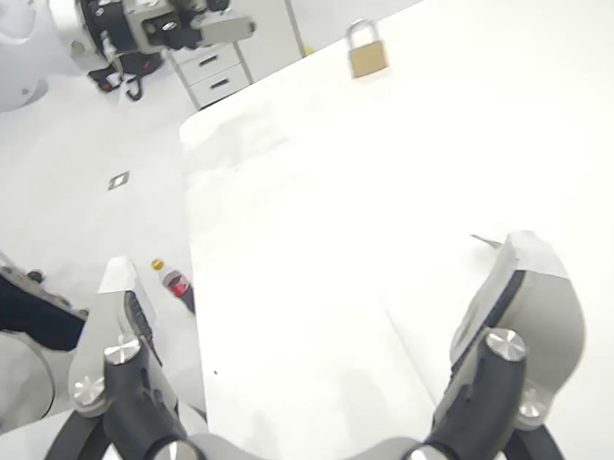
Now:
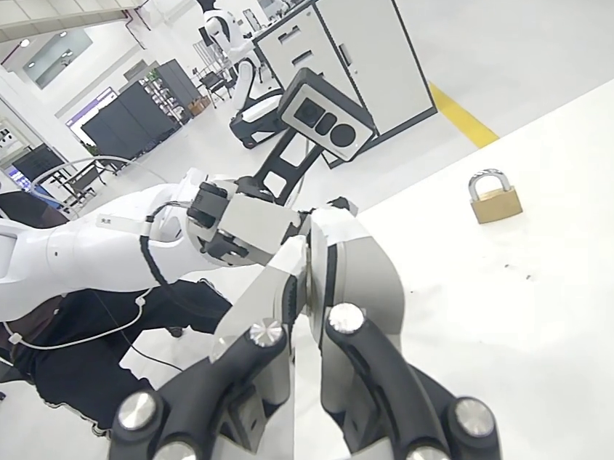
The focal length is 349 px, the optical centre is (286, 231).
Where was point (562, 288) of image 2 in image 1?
[414, 104]
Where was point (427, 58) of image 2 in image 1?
[299, 20]
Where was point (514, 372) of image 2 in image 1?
[382, 156]
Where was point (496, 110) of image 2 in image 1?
hidden
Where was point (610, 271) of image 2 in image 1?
[447, 90]
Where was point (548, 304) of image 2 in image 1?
[405, 115]
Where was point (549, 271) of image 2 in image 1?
[405, 97]
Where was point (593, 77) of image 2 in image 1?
hidden
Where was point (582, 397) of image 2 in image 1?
[431, 158]
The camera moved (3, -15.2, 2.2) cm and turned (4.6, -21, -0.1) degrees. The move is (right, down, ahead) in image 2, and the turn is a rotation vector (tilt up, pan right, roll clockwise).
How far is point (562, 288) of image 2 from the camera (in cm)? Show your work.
Same point in image 1: (414, 104)
Lens distortion: too large to triangulate
Depth by eye ~ 27.8 cm
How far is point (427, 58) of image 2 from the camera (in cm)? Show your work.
Same point in image 1: (299, 20)
Lens distortion: small
With the camera's turn undone = (299, 20) rotated by (-4.6, 21, 0.1) degrees = (432, 41)
Shift in y = 41 - 58 = -17 px
Pixels from centre = 41 - 231 = -190 px
Depth = (focal length * move down - pixels from centre * move ahead) / shift = (349 * (-15.2) - (-190) * 2.2) / (-17) = (-5304.8 - (-418)) / (-17) = -4886.8 / (-17) = 287.5 cm
